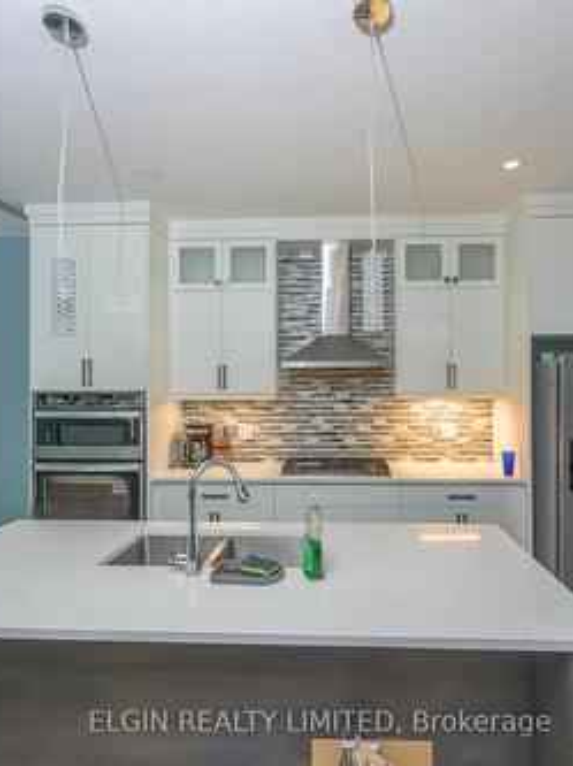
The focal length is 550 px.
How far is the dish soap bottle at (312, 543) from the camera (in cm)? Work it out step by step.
Edge pixels: (312, 495), (316, 581)
Physical size ~ 26.8 cm
Apparent size = sqrt((316 - 312)**2 + (581 - 495)**2) = 86 px
Depth = focal length * physical size / apparent size = 550 * 26.8 / 86 = 171.4 cm
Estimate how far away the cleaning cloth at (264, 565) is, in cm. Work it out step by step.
Edge pixels: (240, 561), (282, 571)
Physical size ~ 13.4 cm
Apparent size = sqrt((282 - 240)**2 + (571 - 561)**2) = 43 px
Depth = focal length * physical size / apparent size = 550 * 13.4 / 43 = 171.4 cm
